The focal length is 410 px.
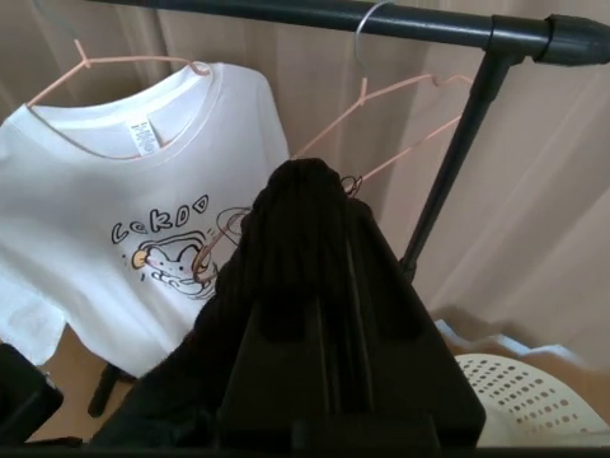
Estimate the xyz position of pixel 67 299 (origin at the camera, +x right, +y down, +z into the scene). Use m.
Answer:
(-0.352, 0.105, 0.606)

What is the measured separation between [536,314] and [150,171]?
3.677ft

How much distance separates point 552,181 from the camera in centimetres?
77.7

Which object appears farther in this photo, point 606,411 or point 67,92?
point 606,411

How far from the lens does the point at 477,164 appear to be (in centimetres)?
78.2

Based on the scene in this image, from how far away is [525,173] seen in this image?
771 mm

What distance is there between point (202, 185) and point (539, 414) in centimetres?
110.1

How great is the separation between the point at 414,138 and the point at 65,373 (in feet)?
4.259

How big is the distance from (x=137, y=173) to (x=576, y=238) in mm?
866

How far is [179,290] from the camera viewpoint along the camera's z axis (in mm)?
795

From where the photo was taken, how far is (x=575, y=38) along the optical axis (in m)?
0.305

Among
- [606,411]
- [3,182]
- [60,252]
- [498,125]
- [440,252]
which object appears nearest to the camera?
[3,182]

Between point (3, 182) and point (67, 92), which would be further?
point (67, 92)

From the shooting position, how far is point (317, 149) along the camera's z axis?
83.8 centimetres

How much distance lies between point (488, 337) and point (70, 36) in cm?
138.5

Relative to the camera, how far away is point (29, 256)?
0.520 meters

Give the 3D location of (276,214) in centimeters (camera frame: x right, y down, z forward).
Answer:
(-0.7, -0.4, 10.2)

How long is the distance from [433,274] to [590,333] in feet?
1.738

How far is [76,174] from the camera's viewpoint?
0.490 meters

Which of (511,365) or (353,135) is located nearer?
(353,135)

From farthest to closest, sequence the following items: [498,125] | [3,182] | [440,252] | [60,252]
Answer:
[440,252] → [498,125] → [60,252] → [3,182]

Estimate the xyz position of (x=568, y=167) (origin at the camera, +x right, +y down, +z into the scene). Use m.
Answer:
(0.464, -0.109, 0.744)

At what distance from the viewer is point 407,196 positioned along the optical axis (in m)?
0.864
